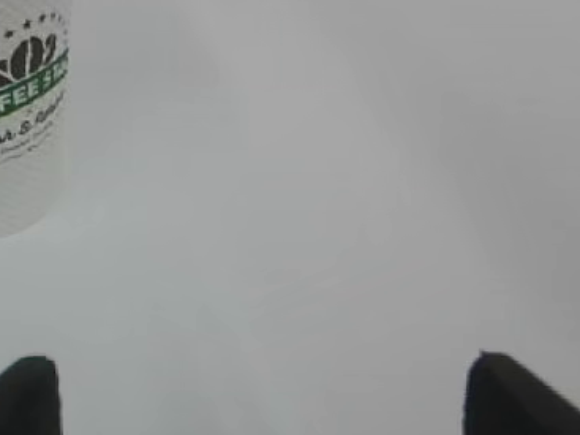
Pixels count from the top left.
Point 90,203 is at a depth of 29 cm.
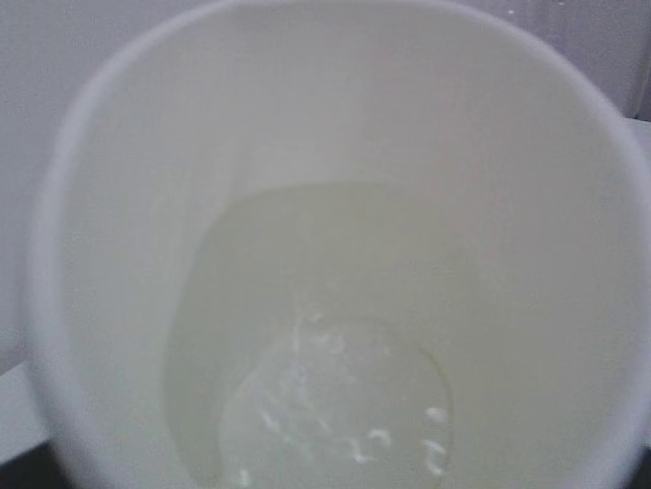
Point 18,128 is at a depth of 29 cm.
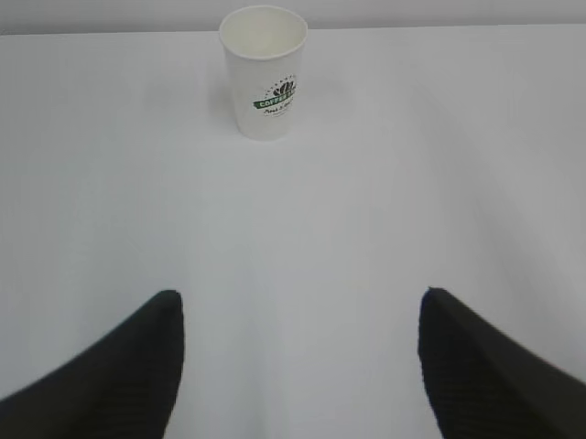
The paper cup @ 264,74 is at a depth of 42 cm.
